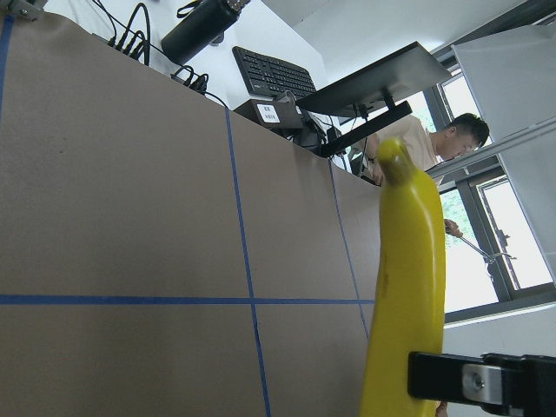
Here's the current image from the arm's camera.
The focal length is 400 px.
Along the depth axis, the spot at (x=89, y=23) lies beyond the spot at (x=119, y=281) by 25 cm.
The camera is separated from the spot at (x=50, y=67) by 53 cm.
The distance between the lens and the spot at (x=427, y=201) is 22 cm.
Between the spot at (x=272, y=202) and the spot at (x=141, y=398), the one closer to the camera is the spot at (x=141, y=398).
